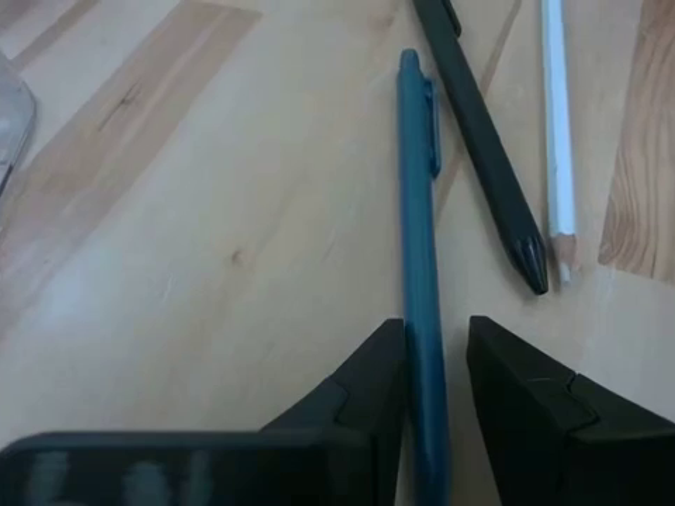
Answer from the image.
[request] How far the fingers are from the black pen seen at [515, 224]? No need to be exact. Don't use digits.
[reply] Four centimetres
